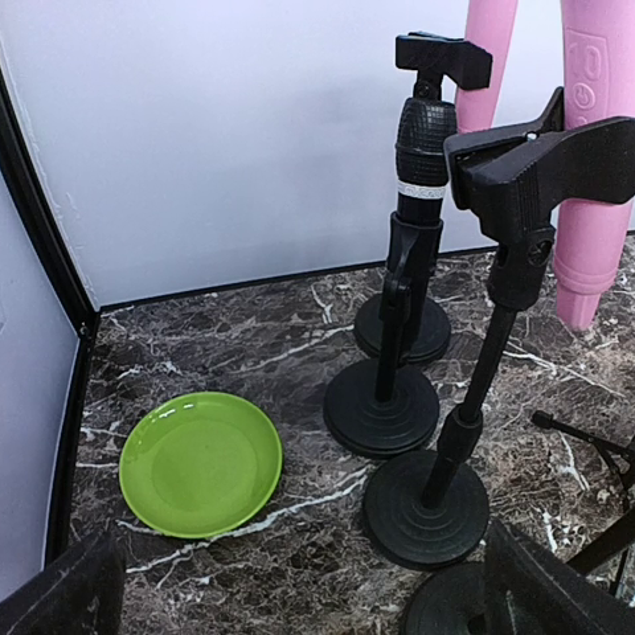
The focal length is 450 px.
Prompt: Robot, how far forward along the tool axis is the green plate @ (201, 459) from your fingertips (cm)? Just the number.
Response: 25.0

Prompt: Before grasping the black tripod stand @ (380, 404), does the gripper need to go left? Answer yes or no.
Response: No.

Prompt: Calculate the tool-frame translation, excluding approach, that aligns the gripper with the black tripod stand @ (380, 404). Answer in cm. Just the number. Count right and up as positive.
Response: [7.9, -15.3]

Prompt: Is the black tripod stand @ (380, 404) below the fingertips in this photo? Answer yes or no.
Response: No.

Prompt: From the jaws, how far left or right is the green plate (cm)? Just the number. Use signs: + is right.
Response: -8.7

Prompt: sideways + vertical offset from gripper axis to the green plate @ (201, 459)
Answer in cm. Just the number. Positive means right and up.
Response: [-8.7, -19.4]

